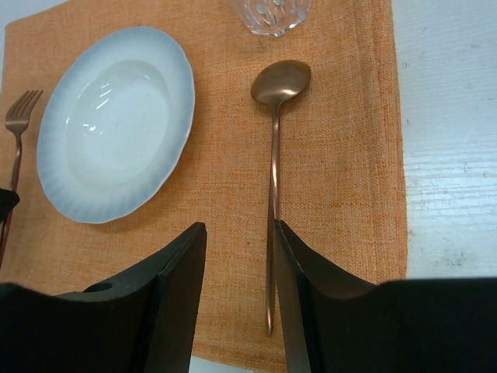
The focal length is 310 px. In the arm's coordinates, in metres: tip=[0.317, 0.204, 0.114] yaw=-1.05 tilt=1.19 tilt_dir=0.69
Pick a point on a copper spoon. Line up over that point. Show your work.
Copper spoon: at (273, 148)
Going straight down, the gripper lands at: (288, 244)
Gap right in the picture ≈ -0.004 m
Gap up in the picture ≈ 0.071 m
Picture right, in the arm's axes = (cos(yaw), sin(yaw)) = (cos(-1.05), sin(-1.05)) = (0.498, -0.867)
Picture up, in the arm's axes = (-sin(yaw), cos(yaw)) = (0.867, 0.498)
Move = gap right × picture right + gap up × picture up = -0.004 × (0.498, -0.867) + 0.071 × (0.867, 0.498) = (0.060, 0.039) m
Goal = tip + move = (0.317, 0.204) + (0.060, 0.039) = (0.377, 0.243) m
Distance to move = √(0.060² + 0.039²) = 0.072 m
Lined up already (within 0.02 m)? 0.072 ≥ 0.02, so no
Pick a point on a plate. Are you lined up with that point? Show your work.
Plate: at (117, 125)
Going straight down, the gripper lands at: (288, 244)
Gap right in the picture ≈ -0.163 m
Gap up in the picture ≈ 0.122 m
Picture right, in the arm's axes = (cos(yaw), sin(yaw)) = (cos(-1.05), sin(-1.05)) = (0.498, -0.867)
Picture up, in the arm's axes = (-sin(yaw), cos(yaw)) = (0.867, 0.498)
Move = gap right × picture right + gap up × picture up = -0.163 × (0.498, -0.867) + 0.122 × (0.867, 0.498) = (0.025, 0.202) m
Goal = tip + move = (0.317, 0.204) + (0.025, 0.202) = (0.342, 0.406) m
Distance to move = √(0.025² + 0.202²) = 0.204 m
Lined up (within 0.02 m)? 0.204 ≥ 0.02, so no
